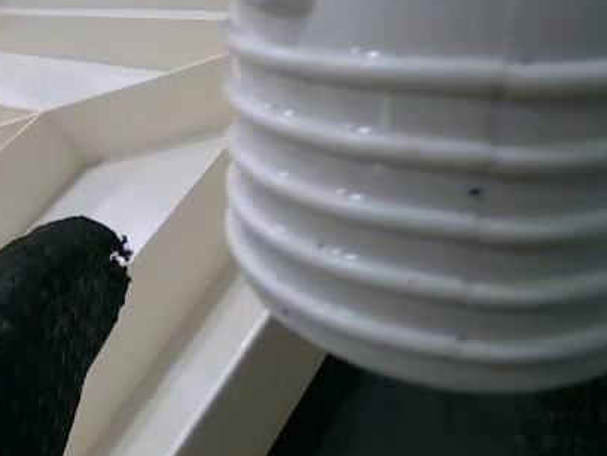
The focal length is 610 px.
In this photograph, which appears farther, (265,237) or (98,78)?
(98,78)

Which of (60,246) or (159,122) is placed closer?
(60,246)

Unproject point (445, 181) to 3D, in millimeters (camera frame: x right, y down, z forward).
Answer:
(13, -4, 55)

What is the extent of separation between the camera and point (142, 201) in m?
0.240

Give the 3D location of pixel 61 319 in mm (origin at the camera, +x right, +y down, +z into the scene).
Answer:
(-30, 11, 74)

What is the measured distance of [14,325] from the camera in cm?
6.5

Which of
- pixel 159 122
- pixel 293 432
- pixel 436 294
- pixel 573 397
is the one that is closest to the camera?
pixel 436 294

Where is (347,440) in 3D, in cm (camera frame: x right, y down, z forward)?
(1.0, 5.2, 15.3)

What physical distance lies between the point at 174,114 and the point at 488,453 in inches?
6.86

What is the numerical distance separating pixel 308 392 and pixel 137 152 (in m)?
0.146

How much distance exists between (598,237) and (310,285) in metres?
0.028

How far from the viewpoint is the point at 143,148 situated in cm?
26.3

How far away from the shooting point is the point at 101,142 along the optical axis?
10.38 inches

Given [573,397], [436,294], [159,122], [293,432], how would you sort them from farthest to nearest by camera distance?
1. [159,122]
2. [293,432]
3. [573,397]
4. [436,294]

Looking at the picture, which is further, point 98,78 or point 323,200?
point 98,78

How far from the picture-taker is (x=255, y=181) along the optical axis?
0.218ft

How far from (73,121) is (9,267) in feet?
0.673

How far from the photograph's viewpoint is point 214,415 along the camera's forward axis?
0.440 ft

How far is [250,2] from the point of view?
0.062 metres

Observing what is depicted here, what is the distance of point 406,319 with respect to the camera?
2.41 inches

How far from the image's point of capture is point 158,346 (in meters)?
0.183

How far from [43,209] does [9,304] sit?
0.215 m
